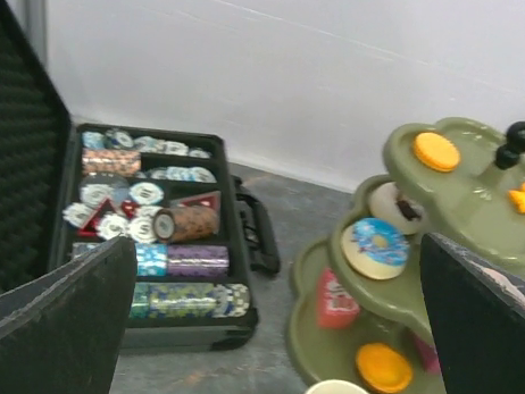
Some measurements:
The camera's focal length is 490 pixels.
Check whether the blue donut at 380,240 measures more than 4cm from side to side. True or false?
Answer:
True
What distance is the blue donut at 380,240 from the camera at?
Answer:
503mm
